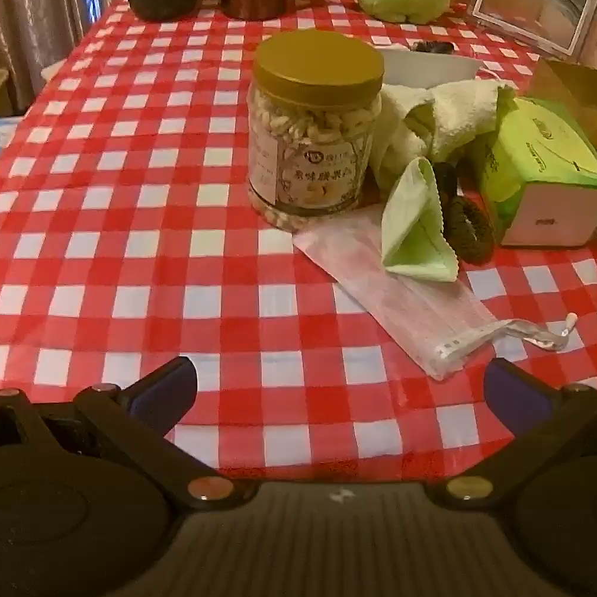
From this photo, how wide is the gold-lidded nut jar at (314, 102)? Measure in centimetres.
Roughly 9.0 cm.
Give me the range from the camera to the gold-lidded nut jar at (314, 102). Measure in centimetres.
I'd estimate 27.3 cm.
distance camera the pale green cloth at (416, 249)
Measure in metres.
Approximately 0.306 m.
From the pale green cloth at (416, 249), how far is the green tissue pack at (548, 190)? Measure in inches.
It's about 4.6 in.
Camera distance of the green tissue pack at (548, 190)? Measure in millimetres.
Somewhere near 312 mm.
